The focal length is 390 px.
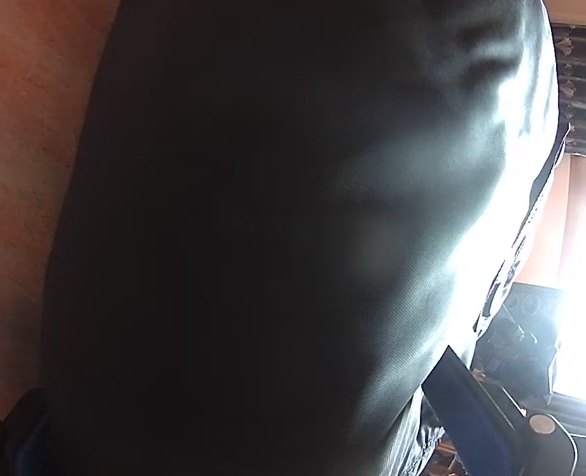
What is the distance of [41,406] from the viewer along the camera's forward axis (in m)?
0.070

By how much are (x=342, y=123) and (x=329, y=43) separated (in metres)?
0.015

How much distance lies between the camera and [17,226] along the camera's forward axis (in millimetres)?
62

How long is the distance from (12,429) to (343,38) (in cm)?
10.5

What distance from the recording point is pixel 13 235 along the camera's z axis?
2.41 inches

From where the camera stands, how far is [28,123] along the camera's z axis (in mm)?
59

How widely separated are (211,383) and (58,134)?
56 millimetres

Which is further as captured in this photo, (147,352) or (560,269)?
(560,269)

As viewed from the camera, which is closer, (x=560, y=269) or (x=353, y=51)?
(x=353, y=51)

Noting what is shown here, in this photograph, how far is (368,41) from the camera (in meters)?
0.065

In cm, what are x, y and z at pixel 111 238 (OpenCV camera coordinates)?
(-3.3, 0.0, 6.5)

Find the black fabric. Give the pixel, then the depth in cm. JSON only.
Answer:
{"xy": [278, 179], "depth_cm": 6.5}

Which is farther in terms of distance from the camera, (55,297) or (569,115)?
(569,115)

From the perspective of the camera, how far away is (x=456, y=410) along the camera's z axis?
0.290 ft

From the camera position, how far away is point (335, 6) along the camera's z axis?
64mm

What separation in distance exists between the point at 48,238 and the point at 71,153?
1.8cm

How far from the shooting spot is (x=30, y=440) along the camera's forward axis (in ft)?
0.200

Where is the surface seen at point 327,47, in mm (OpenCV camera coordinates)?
(7, -34, 64)
